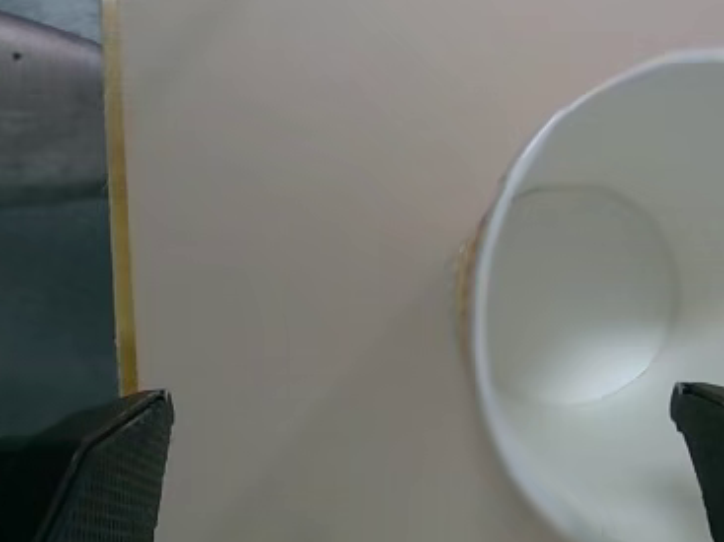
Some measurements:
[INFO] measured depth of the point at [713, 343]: 7.4 in
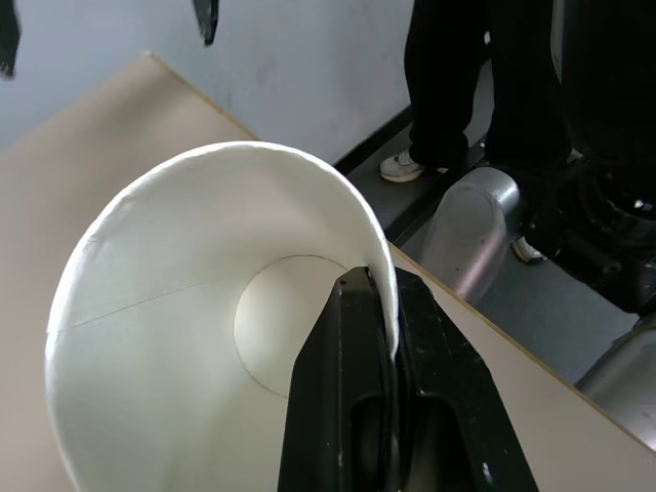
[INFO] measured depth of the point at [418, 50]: 32.9 in
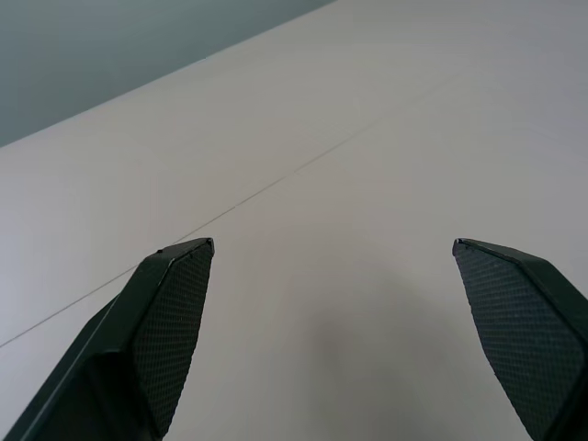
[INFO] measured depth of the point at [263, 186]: 13.0 in
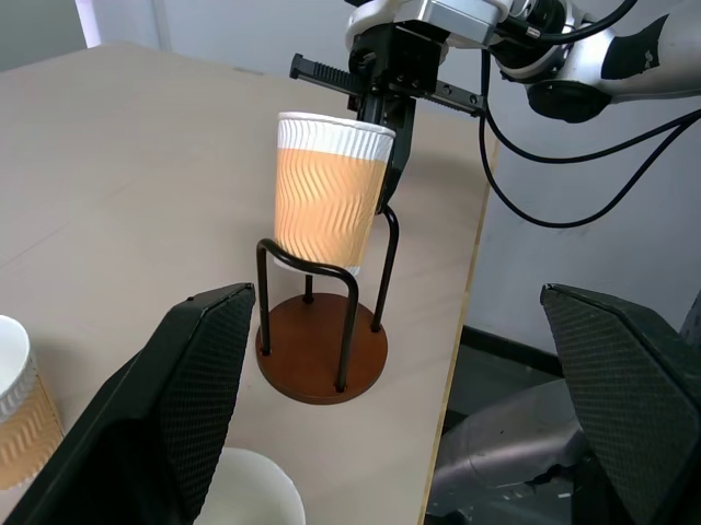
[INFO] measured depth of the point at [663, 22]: 12.5 in
